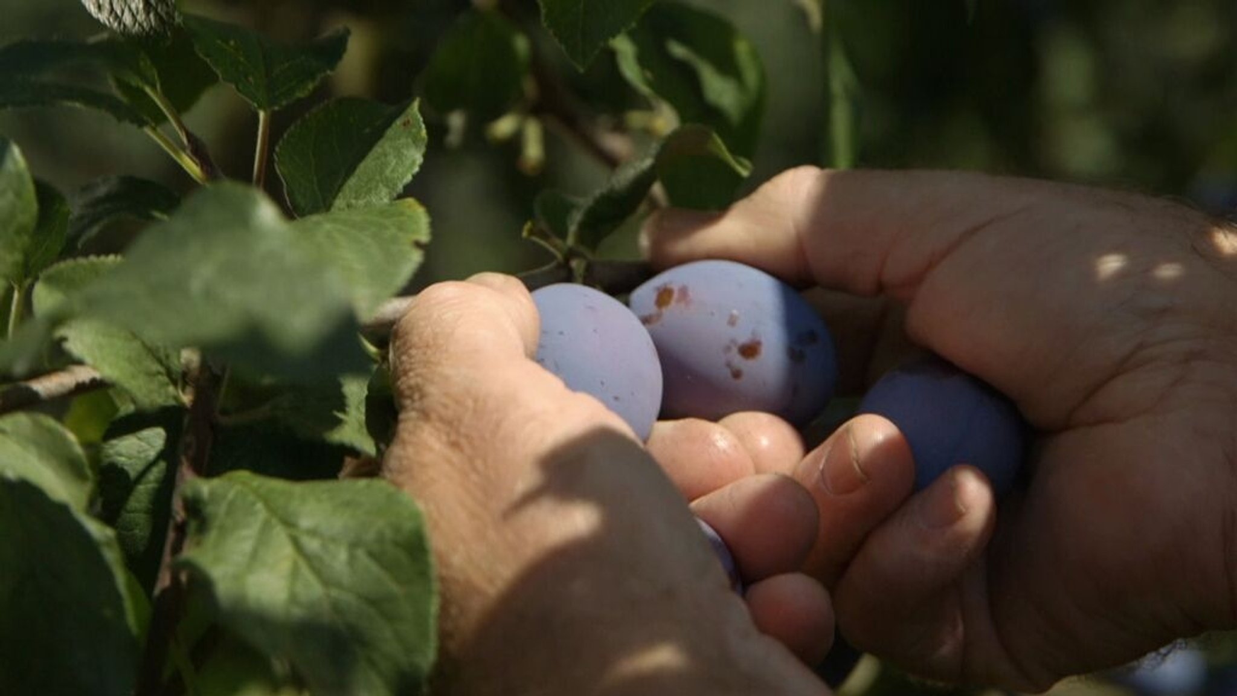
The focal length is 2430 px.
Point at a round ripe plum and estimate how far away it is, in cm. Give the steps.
Pixel: (735, 342)
Endpoints: (631, 295), (832, 389)
Span in the image = sqrt((832 - 631)^2 + (389 - 295)^2) = 222 px
Physical span ≈ 4.3 cm
Depth = focal length * physical span / span in the image = 2430 * 4.3 / 222 = 47.1 cm
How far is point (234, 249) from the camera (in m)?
0.322
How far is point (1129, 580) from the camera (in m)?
0.464
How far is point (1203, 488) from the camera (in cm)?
45.6
